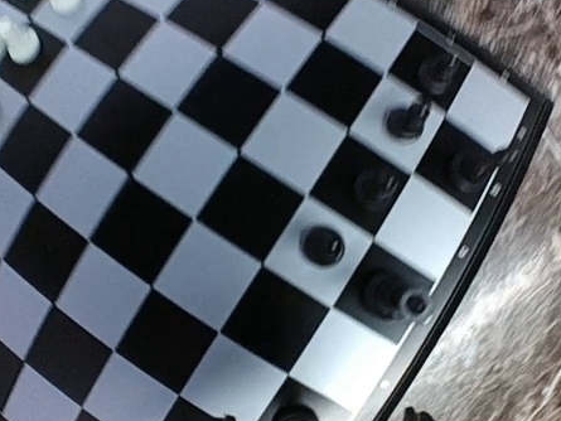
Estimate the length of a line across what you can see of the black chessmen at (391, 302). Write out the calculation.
Physical size ≈ 1.7 cm
Edges: (383, 318), (404, 280)
Size in pixels = √((404 − 383)² + (318 − 280)²) = 43 px
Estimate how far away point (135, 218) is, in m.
0.161
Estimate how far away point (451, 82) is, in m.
0.179
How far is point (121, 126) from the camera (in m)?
0.165
